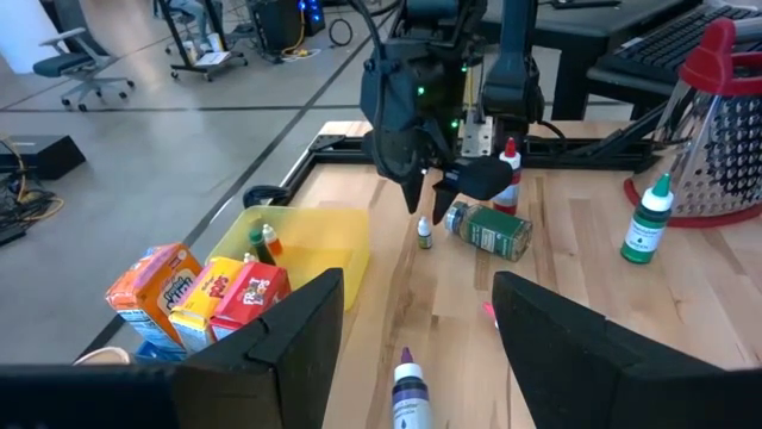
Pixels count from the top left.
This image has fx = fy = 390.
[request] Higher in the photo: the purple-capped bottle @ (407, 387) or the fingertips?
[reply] the fingertips
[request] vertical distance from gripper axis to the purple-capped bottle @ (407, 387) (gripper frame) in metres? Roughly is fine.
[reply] down by 0.23 m
